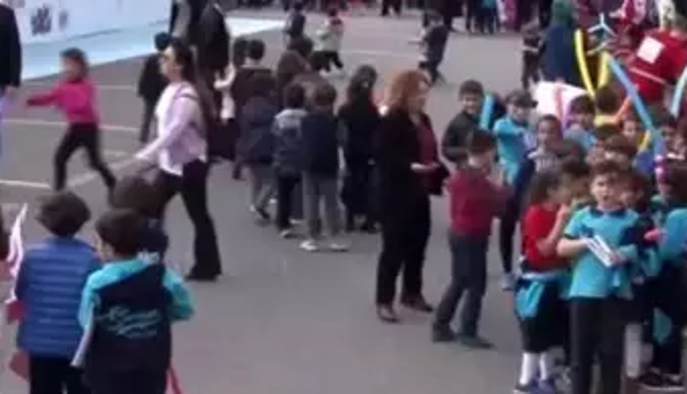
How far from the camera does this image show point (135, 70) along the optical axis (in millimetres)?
25862

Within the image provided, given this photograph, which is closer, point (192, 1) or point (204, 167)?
point (204, 167)

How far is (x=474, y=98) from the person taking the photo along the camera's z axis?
41.6 ft

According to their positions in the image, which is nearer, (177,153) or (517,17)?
(177,153)

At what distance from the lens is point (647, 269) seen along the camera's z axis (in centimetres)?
1008

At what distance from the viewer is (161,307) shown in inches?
290

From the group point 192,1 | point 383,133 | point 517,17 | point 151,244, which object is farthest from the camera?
point 517,17

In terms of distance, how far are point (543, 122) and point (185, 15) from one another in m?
7.49

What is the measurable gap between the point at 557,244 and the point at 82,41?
19.9 metres

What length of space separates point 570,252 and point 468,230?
61.9 inches

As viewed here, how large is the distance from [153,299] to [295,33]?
598 inches

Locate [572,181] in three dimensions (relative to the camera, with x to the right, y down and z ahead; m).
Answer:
(1.14, -0.08, 9.92)

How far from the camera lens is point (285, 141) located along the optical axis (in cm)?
1459

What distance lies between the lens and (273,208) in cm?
1567

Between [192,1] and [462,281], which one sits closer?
[462,281]

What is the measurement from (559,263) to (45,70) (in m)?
15.5

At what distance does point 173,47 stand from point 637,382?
151 inches

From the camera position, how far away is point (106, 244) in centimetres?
733

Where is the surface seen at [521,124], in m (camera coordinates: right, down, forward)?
(1.13, -0.46, 12.69)

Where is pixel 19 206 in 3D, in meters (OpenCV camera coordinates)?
(-2.46, 0.07, 15.23)

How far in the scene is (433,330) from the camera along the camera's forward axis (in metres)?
11.5

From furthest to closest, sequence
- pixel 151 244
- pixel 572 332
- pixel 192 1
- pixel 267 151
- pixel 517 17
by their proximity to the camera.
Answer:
pixel 517 17, pixel 192 1, pixel 267 151, pixel 572 332, pixel 151 244

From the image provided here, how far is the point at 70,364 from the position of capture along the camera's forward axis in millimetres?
8076
